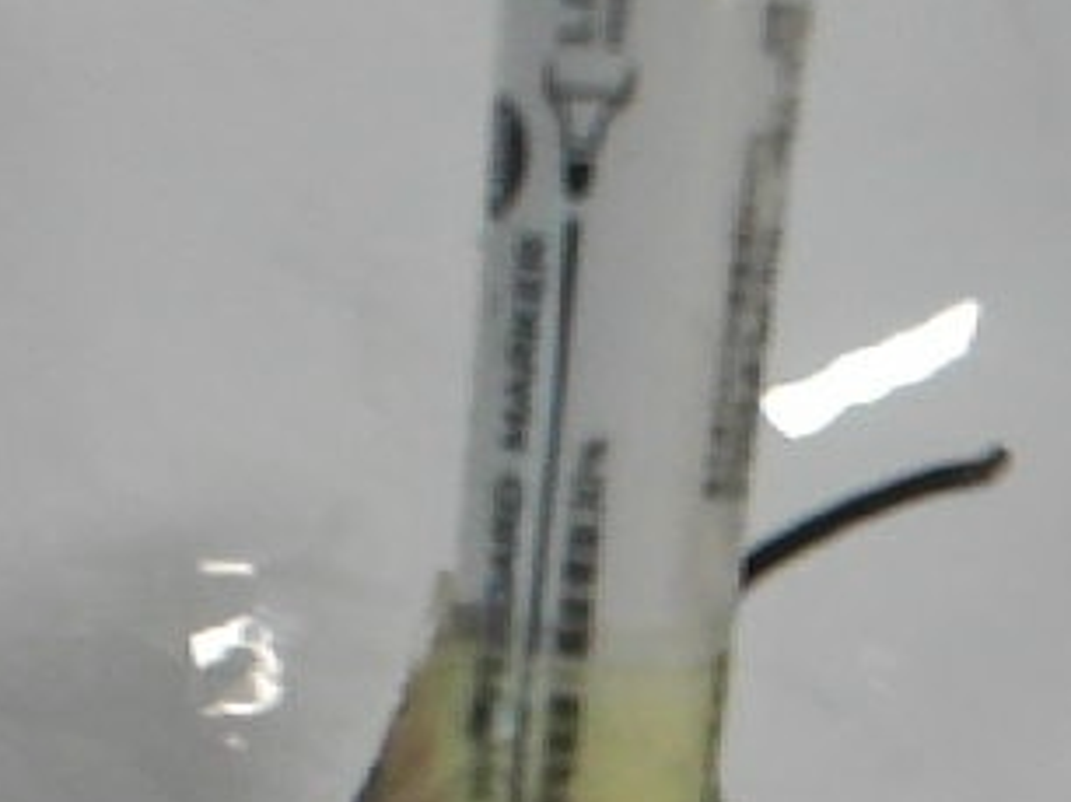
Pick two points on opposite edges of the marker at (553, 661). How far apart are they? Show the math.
True size ≈ 1.6 cm
Endpoints: (431, 646), (723, 682)
Apparent size = sqrt((723 - 431)^2 + (682 - 646)^2) = 294 px
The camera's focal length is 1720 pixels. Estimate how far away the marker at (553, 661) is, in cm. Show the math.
Depth = focal length * true size / apparent size = 1720 * 1.6 / 294 = 9.4 cm
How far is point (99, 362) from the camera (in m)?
0.144
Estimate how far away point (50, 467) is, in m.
0.142
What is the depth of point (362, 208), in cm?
15.6
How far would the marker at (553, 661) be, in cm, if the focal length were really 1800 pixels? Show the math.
Depth = focal length * true size / apparent size = 1800 * 1.6 / 294 = 9.8 cm
